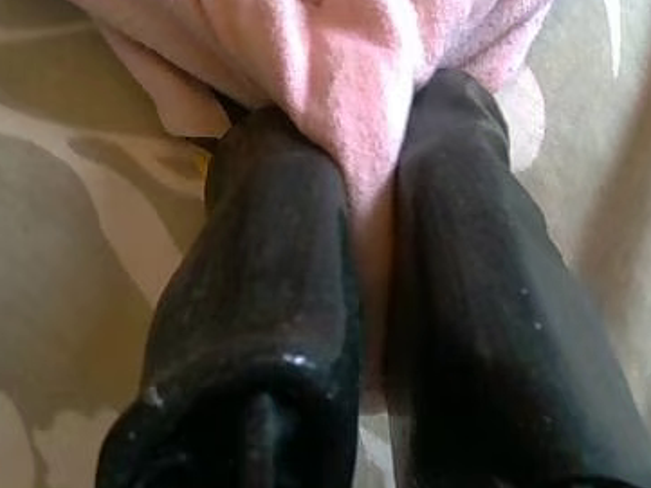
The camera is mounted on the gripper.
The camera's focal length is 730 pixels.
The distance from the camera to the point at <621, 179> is 107 millimetres.
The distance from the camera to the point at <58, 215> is 101 millimetres.
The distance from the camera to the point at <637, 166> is 108 millimetres.
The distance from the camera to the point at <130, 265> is 101 millimetres.
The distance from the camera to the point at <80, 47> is 100 millimetres.
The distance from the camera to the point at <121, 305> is 101 millimetres.
